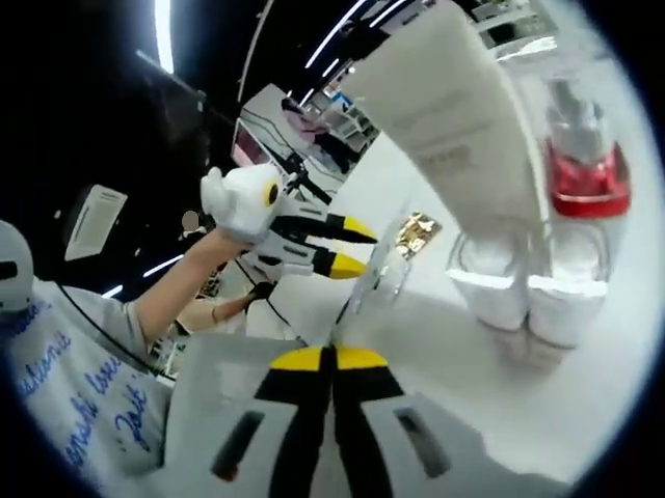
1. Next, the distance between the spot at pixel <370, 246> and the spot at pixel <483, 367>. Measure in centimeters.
24.9 cm
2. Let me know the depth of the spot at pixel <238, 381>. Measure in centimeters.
Estimated at 22.0 cm.
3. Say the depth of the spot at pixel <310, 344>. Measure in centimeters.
The camera is 30.1 cm from the spot at pixel <310, 344>.
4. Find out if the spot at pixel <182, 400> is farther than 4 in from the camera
yep
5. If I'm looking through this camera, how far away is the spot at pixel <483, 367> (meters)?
Its depth is about 0.114 m.
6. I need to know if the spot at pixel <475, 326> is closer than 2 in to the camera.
nope
